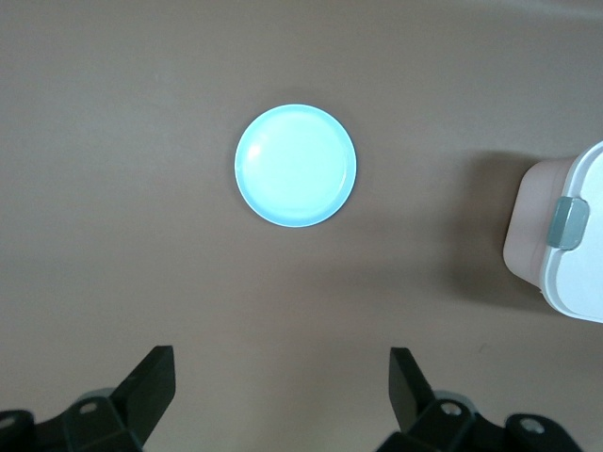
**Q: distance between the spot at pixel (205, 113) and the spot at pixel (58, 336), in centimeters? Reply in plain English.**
From the spot at pixel (205, 113) to the spot at pixel (58, 336) it is 43.8 cm.

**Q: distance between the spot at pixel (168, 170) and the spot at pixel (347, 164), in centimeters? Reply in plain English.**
From the spot at pixel (168, 170) to the spot at pixel (347, 164) it is 27.8 cm.

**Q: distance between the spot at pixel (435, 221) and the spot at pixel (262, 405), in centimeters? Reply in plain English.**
From the spot at pixel (435, 221) to the spot at pixel (262, 405) it is 43.5 cm.

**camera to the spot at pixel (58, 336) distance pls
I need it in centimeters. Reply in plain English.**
The z-distance from the camera to the spot at pixel (58, 336) is 59.7 cm.

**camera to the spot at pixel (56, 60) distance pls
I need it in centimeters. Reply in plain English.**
Relative to the camera, the spot at pixel (56, 60) sits at a depth of 53.2 cm.

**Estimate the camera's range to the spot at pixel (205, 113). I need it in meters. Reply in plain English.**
The estimated depth of the spot at pixel (205, 113) from the camera is 0.555 m.

